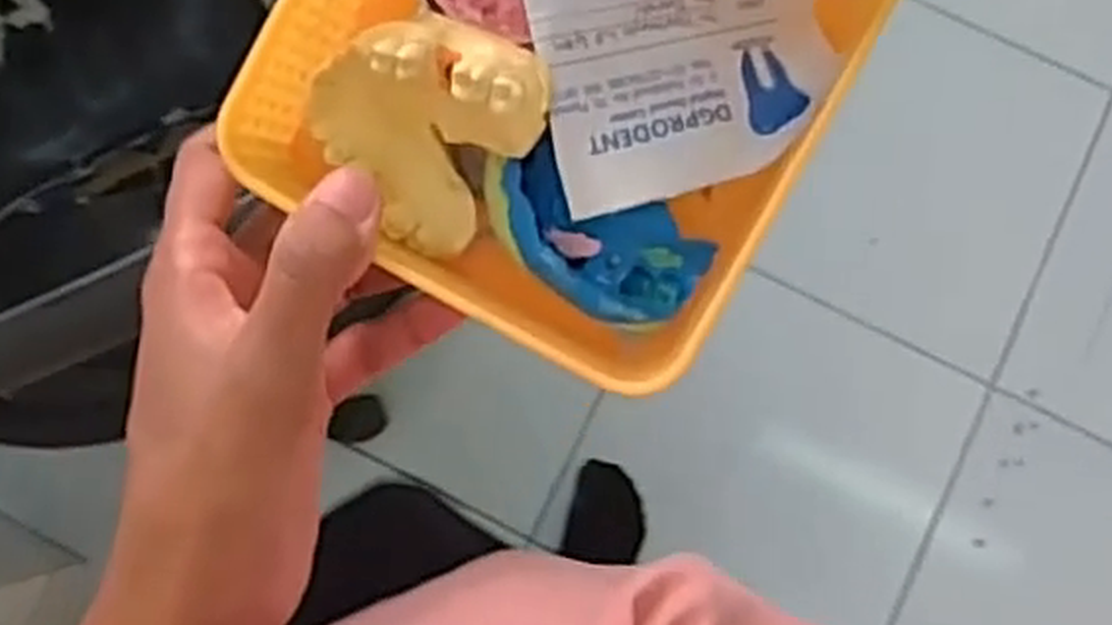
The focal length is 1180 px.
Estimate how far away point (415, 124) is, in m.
0.285
